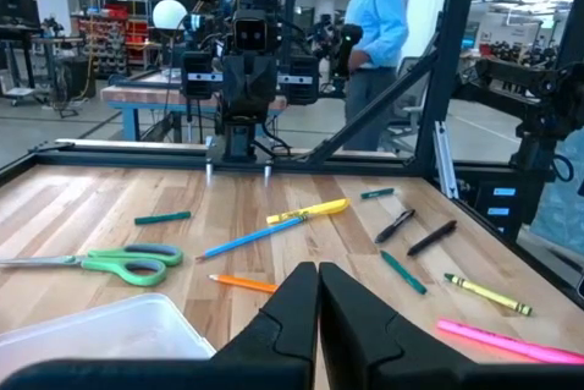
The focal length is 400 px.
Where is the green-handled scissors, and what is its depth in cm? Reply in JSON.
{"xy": [149, 258], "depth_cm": 43.3}
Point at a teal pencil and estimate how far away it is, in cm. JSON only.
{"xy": [390, 259], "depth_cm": 47.3}
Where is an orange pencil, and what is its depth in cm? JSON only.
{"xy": [232, 280], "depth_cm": 41.9}
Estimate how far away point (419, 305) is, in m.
0.402
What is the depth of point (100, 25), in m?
5.166
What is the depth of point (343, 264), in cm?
46.8
